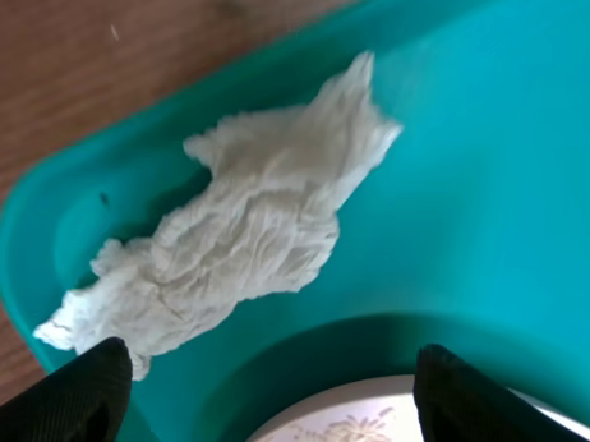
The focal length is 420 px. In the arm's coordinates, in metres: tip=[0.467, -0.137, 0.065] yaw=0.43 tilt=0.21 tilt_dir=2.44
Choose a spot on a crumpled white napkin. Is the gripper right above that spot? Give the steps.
Crumpled white napkin: pixel (247, 219)
Going straight down, the gripper lands at: (284, 275)
Error right in the image ≈ -0.012 m
Error up in the image ≈ 0.020 m
Image right, in the arm's axes = (cos(yaw), sin(yaw)) = (cos(0.43), sin(0.43)) = (0.909, 0.417)
Image up, in the arm's axes = (-sin(yaw), cos(yaw)) = (-0.417, 0.909)
Move = error right × image right + error up × image up = -0.012 × (0.909, 0.417) + 0.020 × (-0.417, 0.909) = (-0.019, 0.013) m
Target = tip + move = (0.467, -0.137) + (-0.019, 0.013) = (0.448, -0.124) m
Length of the move = √((-0.019)² + 0.013²) = 0.023 m
Lined up (within 0.02 m)? 0.023 ≥ 0.02, so no
